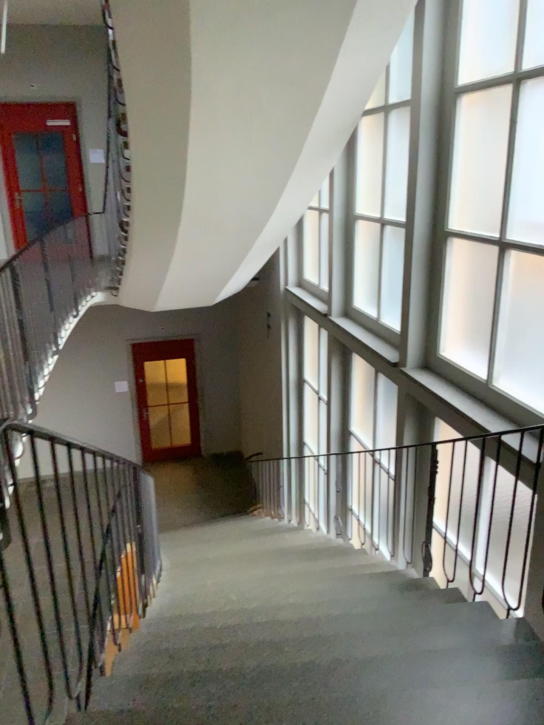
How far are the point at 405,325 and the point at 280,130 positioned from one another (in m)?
1.55

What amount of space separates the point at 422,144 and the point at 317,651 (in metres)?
3.03

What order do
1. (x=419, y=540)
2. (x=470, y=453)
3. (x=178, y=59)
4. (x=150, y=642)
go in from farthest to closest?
(x=419, y=540)
(x=178, y=59)
(x=470, y=453)
(x=150, y=642)

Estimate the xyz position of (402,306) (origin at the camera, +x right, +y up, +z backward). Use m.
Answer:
(0.91, 0.34, -4.17)

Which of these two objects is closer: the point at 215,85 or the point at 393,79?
the point at 215,85

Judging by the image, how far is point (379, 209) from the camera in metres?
4.22

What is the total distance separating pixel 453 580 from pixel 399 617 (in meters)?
0.50

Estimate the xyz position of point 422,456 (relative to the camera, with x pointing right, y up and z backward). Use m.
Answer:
(0.92, -0.62, -3.67)

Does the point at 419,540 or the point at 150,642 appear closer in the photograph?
the point at 150,642

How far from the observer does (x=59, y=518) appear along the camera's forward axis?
1799 millimetres

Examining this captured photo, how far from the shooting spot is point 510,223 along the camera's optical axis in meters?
3.16

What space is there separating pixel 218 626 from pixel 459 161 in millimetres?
3056

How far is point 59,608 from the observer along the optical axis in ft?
6.33

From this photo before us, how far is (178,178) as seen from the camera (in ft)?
13.8

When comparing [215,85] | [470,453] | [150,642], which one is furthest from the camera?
[215,85]

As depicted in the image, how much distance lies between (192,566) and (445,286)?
2666 millimetres

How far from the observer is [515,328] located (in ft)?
10.6

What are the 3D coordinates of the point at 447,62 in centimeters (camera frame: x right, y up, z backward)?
(108, 179, -369)

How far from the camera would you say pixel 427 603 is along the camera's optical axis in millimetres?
2877

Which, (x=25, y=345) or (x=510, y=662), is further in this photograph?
(x=25, y=345)

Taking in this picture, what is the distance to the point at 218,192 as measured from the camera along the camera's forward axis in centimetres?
453

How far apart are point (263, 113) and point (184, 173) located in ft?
2.60

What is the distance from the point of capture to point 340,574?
3809mm
